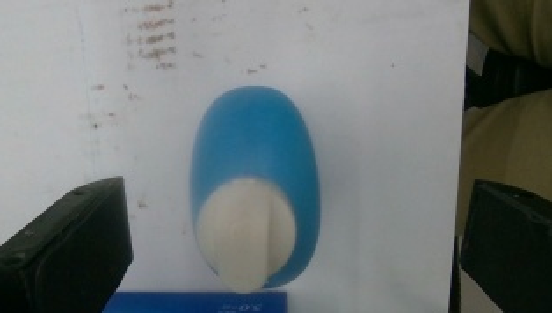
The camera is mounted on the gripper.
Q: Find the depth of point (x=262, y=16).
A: Approximately 11.6 inches
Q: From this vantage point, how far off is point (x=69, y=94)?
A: Approximately 12.1 inches
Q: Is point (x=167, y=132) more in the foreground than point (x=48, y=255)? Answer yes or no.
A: No
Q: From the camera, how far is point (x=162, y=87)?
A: Approximately 12.0 inches
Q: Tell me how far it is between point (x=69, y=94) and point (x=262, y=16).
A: Approximately 6.7 inches
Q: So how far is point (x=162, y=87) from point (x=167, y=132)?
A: Approximately 1.5 inches
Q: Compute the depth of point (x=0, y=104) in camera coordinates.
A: Approximately 12.2 inches
